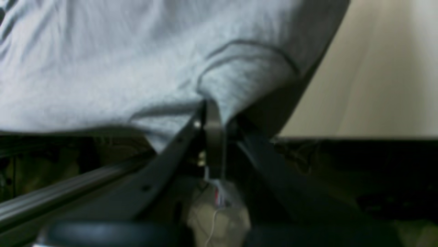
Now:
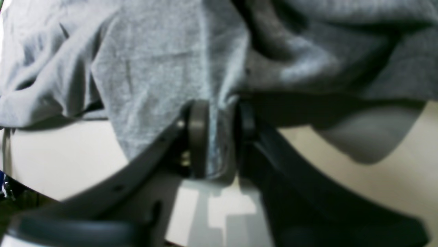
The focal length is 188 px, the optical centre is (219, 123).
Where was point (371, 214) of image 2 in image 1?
on the gripper
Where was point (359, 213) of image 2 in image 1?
on the gripper
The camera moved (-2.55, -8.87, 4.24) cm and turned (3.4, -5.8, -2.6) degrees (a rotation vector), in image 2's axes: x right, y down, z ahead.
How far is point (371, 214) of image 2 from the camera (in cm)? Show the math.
Match in image 1: it moves with the camera, so can't triangulate
Estimated depth ≈ 4.7 cm
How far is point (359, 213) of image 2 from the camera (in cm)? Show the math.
Match in image 1: it moves with the camera, so can't triangulate
Estimated depth ≈ 4.8 cm
